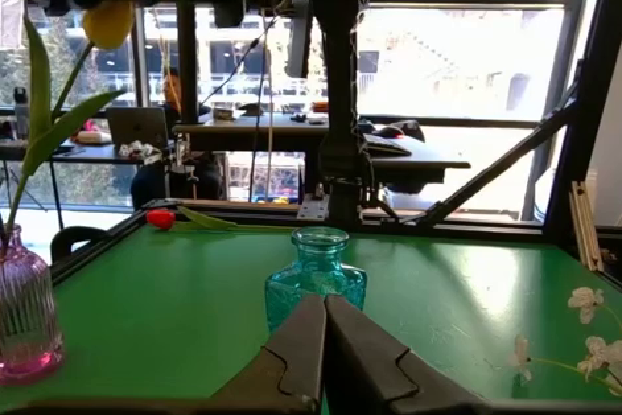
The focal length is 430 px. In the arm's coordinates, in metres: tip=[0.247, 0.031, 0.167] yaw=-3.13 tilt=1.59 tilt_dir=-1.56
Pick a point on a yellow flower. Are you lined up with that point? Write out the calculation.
Yellow flower: at (111, 21)
Spot straight below the gripper: below the picture
Gap right in the picture ~ -0.159 m
Gap up in the picture ~ 0.299 m
Picture right, in the arm's axes = (cos(yaw), sin(yaw)) = (cos(-3.13), sin(-3.13)) = (-1.000, -0.012)
Picture up, in the arm's axes = (-sin(yaw), cos(yaw)) = (0.012, -1.000)
Move = gap right * picture right + gap up * picture up = -0.159 * (-1.000, -0.012) + 0.299 * (0.012, -1.000) = (0.163, -0.297) m
Goal = tip + move = (0.247, 0.031) + (0.163, -0.297) = (0.410, -0.266) m
Distance to move = sqrt(0.163**2 + (-0.297)**2) = 0.339 m
Lined up (within 0.02 m)? 0.339 >= 0.02, so no
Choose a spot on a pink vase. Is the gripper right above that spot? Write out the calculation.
Pink vase: at (12, 303)
Spot straight below the gripper: below the picture
Gap right in the picture ~ -0.229 m
Gap up in the picture ~ 0.212 m
Picture right, in the arm's axes = (cos(yaw), sin(yaw)) = (cos(-3.13), sin(-3.13)) = (-1.000, -0.012)
Picture up, in the arm's axes = (-sin(yaw), cos(yaw)) = (0.012, -1.000)
Move = gap right * picture right + gap up * picture up = -0.229 * (-1.000, -0.012) + 0.212 * (0.012, -1.000) = (0.232, -0.209) m
Goal = tip + move = (0.247, 0.031) + (0.232, -0.209) = (0.479, -0.178) m
Distance to move = sqrt(0.232**2 + (-0.209)**2) = 0.312 m
Lined up (within 0.02 m)? 0.312 >= 0.02, so no
